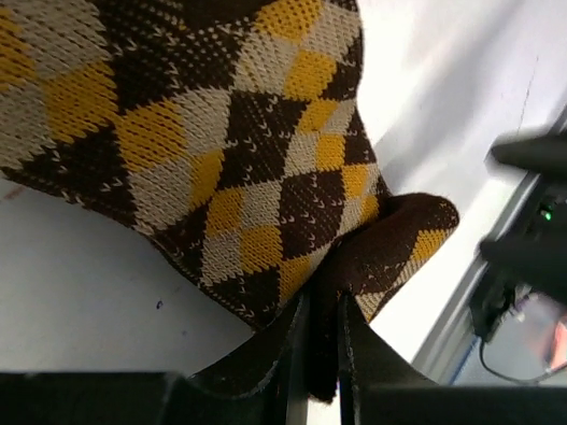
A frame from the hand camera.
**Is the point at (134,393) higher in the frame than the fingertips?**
no

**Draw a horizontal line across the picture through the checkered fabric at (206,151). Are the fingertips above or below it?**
below

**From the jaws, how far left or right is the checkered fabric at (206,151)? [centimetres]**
2.6 to the left

